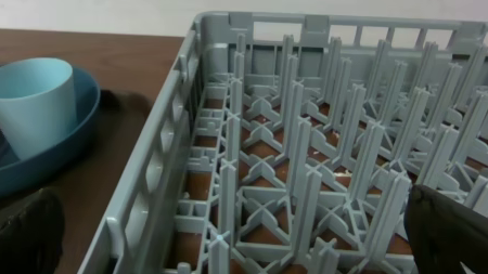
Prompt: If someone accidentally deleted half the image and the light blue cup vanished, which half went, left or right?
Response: Left

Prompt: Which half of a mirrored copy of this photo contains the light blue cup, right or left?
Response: Right

